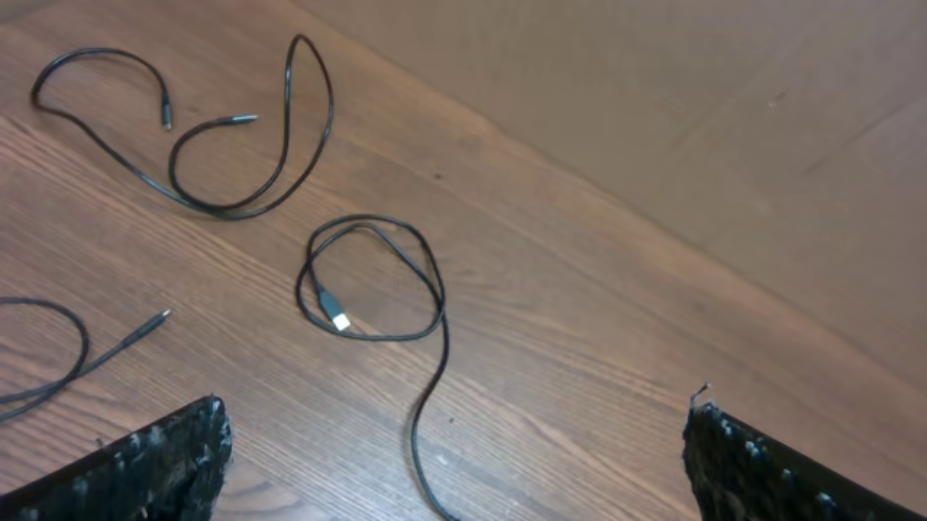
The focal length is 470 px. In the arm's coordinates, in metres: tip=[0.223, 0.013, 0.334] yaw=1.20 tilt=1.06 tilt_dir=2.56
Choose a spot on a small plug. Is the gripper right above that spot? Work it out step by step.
Small plug: at (329, 304)
Where the gripper would land: (303, 520)
Offset right in the image ≈ -0.011 m (measured in the arm's xy plane; from this camera angle, the point appears right of the landing spot)
Offset up in the image ≈ 0.186 m
Image right, in the arm's axes = (cos(yaw), sin(yaw)) = (cos(1.20), sin(1.20)) = (0.362, 0.932)
Image up, in the arm's axes = (-sin(yaw), cos(yaw)) = (-0.932, 0.362)
Move = offset right × image right + offset up × image up = -0.011 × (0.362, 0.932) + 0.186 × (-0.932, 0.362) = (-0.177, 0.057) m
New position = tip + move = (0.223, 0.013) + (-0.177, 0.057) = (0.046, 0.070) m
Length of the move = √((-0.177)² + 0.057²) = 0.186 m
Lined up (within 0.02 m)? 0.186 ≥ 0.02, so no
